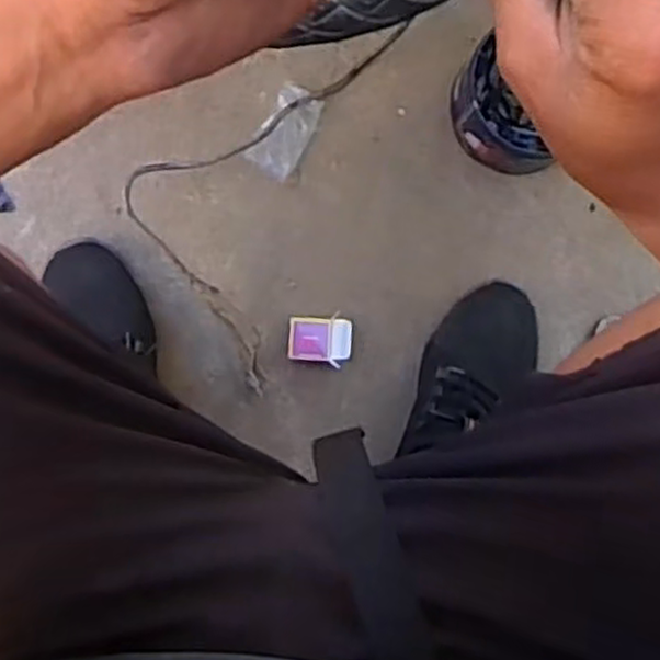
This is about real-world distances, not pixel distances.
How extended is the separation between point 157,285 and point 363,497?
0.385 m

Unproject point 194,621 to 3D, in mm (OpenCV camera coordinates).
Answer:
(-70, 151, 431)

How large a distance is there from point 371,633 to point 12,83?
1.046 feet

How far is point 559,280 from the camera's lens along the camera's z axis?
0.798m

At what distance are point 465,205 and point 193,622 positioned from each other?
1.583ft

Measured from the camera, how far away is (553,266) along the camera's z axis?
79.6cm

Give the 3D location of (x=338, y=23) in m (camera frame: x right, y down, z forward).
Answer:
(0.005, -0.173, 0.472)

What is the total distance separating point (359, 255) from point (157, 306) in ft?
0.632

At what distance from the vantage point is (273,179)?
2.514 ft

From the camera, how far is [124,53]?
0.244m

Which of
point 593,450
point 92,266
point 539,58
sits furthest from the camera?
point 92,266

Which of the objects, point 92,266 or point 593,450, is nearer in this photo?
point 593,450

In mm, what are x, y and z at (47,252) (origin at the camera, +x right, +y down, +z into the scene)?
(-255, -70, 751)

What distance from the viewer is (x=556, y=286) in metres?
0.799

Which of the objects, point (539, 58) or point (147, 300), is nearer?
point (539, 58)

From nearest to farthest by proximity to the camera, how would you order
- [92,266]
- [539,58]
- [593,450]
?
[539,58] → [593,450] → [92,266]

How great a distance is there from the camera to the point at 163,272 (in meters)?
0.774

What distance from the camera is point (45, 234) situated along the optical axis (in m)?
0.750

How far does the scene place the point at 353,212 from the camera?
78.1 centimetres

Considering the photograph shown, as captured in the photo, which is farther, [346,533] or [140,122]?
[140,122]

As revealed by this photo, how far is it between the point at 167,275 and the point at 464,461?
40.7 centimetres

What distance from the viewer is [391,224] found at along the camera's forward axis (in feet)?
2.574

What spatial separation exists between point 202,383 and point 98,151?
0.229 metres
